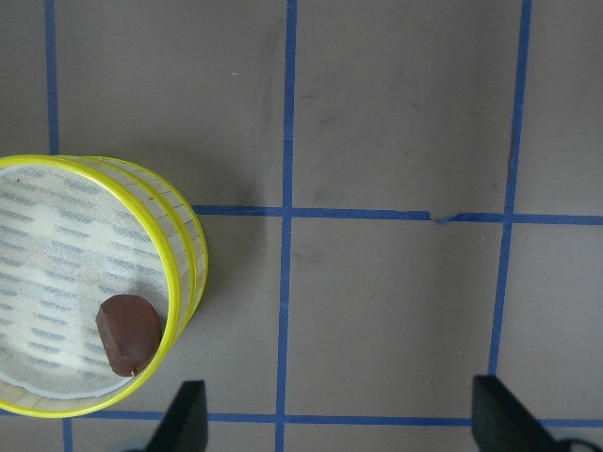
Let me know the depth of the dark reddish-brown bun at (x=128, y=331). (in metres) Format: JSON -> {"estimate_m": 0.355}
Let me know the depth of the surface at (x=186, y=397). (in metres) Format: JSON -> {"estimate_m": 0.130}
Let me know the depth of the surface at (x=161, y=216). (in metres) Format: JSON -> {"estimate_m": 0.381}
Let me know the depth of the surface at (x=271, y=110). (in metres) Format: JSON -> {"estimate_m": 0.455}
Let me know the depth of the surface at (x=574, y=143). (in metres) Format: JSON -> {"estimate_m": 0.462}
Let me know the depth of the surface at (x=487, y=161). (in metres) Format: JSON -> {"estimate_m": 0.464}
